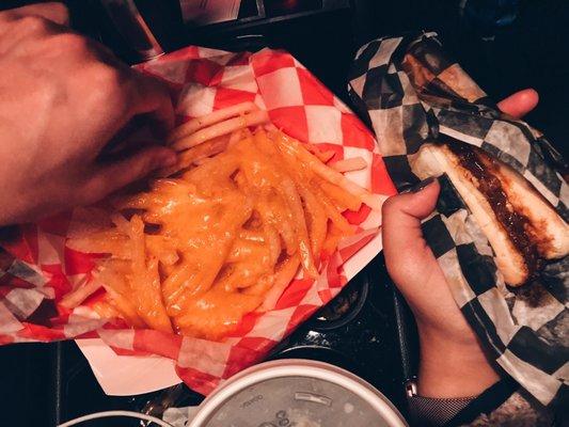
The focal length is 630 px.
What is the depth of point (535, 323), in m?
0.360
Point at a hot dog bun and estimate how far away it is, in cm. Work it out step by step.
Location: (500, 207)
Endpoints: (433, 143), (551, 258)
Apparent span = √((551 - 433)² + (258 - 143)²) = 165 px
Real span ≈ 10.0 cm
Depth = focal length · real span / apparent span = 630 · 10.0 / 165 = 38.2 cm
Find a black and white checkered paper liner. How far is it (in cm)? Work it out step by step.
Location: (452, 232)
Endpoints: (397, 40), (564, 401)
Apparent span = √((564 - 397)² + (401 - 40)²) = 398 px
Real span ≈ 23.9 cm
Depth = focal length · real span / apparent span = 630 · 23.9 / 398 = 37.8 cm
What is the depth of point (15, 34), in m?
0.370
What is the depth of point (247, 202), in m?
0.419
